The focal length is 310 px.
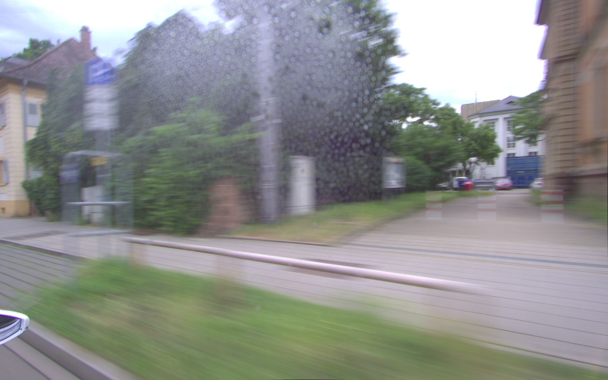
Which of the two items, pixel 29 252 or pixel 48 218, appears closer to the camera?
pixel 29 252

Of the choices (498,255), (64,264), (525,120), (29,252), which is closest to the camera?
(498,255)

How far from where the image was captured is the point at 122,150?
397 inches

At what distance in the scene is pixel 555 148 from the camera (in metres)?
15.1

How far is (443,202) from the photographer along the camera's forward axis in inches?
779

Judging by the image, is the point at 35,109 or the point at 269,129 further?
the point at 35,109

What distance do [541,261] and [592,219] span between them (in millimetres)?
6135

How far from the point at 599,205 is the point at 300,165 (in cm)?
975

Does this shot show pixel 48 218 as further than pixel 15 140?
No

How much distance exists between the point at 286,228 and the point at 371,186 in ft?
29.4

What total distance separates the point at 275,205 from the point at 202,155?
262cm

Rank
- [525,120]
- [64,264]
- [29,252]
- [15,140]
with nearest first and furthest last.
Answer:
[64,264] → [29,252] → [15,140] → [525,120]

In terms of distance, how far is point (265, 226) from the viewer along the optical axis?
917 cm

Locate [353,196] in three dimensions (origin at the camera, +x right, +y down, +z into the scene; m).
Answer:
(2.43, 0.04, 15.30)

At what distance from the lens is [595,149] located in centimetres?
1182

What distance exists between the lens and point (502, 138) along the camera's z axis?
2624 inches

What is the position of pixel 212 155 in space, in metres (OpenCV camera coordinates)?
(-2.64, -1.13, 8.97)

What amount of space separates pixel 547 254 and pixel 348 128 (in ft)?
26.2

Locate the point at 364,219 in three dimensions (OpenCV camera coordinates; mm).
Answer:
(1769, 680, 9185)

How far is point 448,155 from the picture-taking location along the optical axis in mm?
27802

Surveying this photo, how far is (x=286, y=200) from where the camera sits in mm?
11002

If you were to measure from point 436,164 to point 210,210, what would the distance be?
22.9 metres

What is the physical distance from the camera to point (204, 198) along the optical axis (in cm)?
890
